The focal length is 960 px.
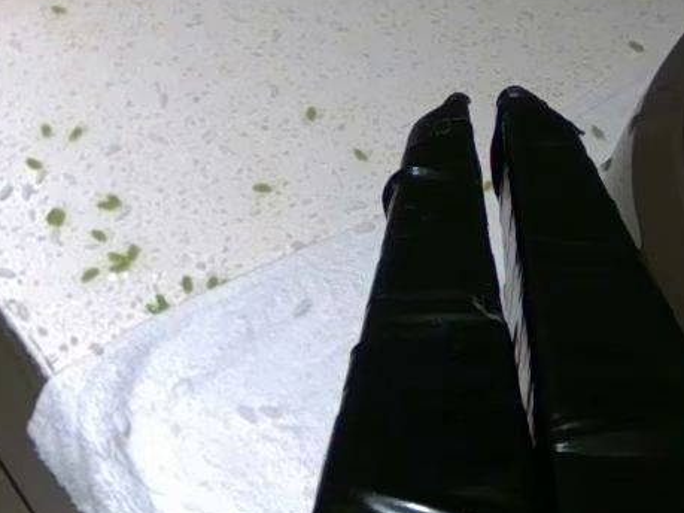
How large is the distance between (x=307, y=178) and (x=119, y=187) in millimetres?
80

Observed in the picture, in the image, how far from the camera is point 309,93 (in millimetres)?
452

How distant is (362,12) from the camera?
0.49 metres

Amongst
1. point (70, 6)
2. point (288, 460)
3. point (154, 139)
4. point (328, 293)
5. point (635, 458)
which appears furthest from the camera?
point (70, 6)

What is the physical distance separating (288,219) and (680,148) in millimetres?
254

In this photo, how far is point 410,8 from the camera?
0.49m

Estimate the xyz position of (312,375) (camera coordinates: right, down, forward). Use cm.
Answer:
(-1.0, 4.2, 35.1)

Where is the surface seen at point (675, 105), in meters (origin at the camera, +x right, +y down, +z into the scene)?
(0.061, -0.027, 0.169)

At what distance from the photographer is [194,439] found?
337 millimetres

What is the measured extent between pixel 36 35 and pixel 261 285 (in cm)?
20.4

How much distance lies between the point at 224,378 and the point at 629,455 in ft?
0.92

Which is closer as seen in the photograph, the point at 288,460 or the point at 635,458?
the point at 635,458

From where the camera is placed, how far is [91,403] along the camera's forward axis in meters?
0.35

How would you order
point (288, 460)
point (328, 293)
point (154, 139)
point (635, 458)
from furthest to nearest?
point (154, 139), point (328, 293), point (288, 460), point (635, 458)

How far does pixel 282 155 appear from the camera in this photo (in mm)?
427

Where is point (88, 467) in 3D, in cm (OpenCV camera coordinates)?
(-8.3, 6.9, 33.4)

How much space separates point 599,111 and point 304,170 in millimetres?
137

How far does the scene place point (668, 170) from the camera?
160mm

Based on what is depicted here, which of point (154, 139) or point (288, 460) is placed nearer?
point (288, 460)

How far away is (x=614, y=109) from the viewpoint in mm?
427

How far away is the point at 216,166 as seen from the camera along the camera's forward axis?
425mm

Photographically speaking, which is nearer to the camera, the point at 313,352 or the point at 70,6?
the point at 313,352
